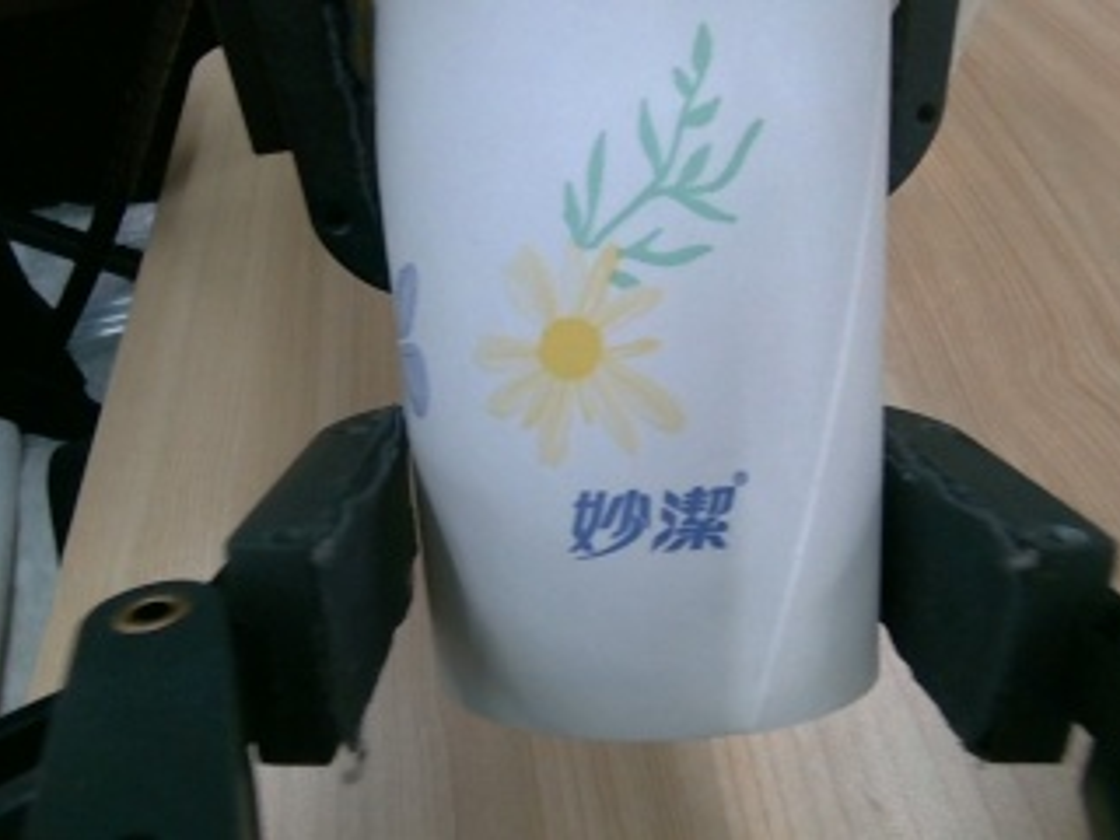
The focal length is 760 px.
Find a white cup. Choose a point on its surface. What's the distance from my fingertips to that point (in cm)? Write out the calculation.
Where the fingertips would meet: pixel (629, 464), depth ≈ 11.2 cm
White cup: pixel (635, 148), depth ≈ 6.2 cm
Forward = object depth - fingertip depth = 6.2 - 11.2 = -5.0 cm
Right of the fingertips ≈ -0.3 cm
Down from the fingertips ≈ -2.9 cm
Straight-line distance = √(forward² + right² + down²) = √((-5.0)² + (-0.3)² + (-2.9)²) = 5.8 cm
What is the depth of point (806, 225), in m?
0.065
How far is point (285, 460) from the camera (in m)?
0.240
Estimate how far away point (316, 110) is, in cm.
8.9
